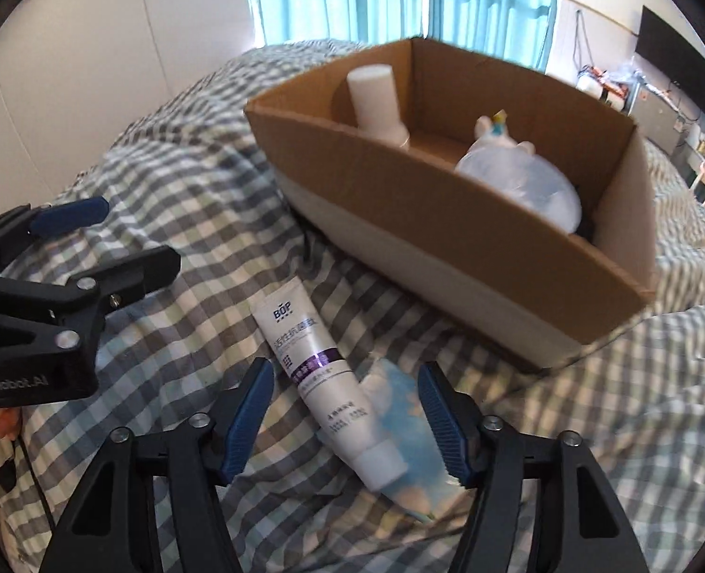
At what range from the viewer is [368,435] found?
4.14 inches

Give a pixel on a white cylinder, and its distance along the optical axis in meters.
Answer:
(377, 98), 0.172 meters

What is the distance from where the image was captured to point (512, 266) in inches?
3.76

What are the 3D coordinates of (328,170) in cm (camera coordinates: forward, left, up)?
(13.1, 1.1, 5.6)

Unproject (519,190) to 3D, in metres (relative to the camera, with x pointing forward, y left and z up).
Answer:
(0.108, -0.074, 0.042)

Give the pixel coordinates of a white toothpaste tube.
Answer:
(321, 373)

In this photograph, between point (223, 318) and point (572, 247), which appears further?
point (223, 318)

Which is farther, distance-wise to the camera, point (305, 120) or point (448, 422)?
point (305, 120)

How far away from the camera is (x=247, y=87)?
24.0 cm

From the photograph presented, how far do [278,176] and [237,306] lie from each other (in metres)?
0.085

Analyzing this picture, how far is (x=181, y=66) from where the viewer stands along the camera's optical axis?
1.641 feet

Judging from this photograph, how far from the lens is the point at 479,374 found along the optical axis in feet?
0.485

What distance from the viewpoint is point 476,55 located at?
0.172m

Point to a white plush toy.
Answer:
(497, 129)

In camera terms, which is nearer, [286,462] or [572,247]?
[572,247]

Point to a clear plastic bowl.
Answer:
(525, 180)

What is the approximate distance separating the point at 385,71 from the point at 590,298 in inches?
7.28

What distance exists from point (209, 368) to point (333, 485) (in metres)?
0.088

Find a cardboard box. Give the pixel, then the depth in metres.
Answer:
(393, 199), 0.116 metres

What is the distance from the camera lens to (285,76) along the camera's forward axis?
288 mm

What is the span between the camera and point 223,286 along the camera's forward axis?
0.503 ft

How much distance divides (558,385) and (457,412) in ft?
0.329
